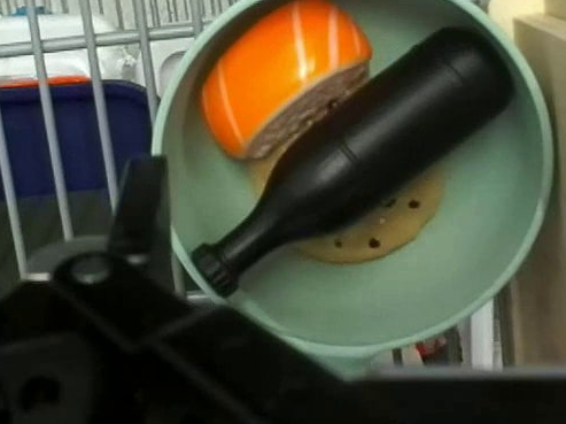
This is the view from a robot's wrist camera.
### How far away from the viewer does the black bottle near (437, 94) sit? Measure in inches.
9.8 inches

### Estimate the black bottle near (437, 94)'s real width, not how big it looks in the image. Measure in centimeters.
3.0 centimeters

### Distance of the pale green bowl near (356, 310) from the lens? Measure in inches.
10.7 inches

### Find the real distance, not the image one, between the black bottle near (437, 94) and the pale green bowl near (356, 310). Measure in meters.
0.077 meters

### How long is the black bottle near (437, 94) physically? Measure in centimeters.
10.9 centimeters

